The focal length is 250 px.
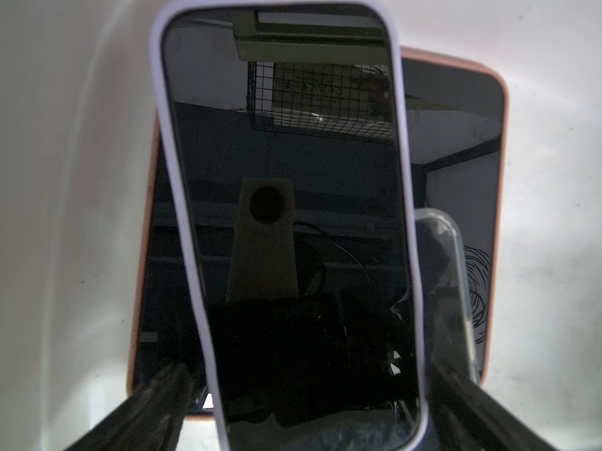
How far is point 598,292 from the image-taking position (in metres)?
0.142

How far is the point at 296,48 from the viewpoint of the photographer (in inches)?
3.80

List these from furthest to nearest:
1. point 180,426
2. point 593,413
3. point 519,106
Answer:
point 593,413 → point 519,106 → point 180,426

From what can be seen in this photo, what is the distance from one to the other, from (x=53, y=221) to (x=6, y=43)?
0.061 m

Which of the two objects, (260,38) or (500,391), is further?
(500,391)

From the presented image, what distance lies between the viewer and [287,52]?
0.096 meters

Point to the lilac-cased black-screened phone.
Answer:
(291,235)

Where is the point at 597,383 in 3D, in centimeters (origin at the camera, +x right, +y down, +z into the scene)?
(17.8, 8.8, 14.6)

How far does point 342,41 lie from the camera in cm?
10.0

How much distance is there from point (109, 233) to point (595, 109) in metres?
0.241

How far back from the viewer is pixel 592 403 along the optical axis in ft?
0.482

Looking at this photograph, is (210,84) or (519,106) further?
(519,106)

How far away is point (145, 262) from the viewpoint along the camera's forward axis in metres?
0.099

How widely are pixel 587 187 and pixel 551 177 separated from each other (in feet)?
0.084

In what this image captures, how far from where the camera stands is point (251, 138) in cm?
9.8

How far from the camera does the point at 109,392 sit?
10.4cm

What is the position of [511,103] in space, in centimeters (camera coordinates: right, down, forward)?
(10.3, -5.6, 12.2)
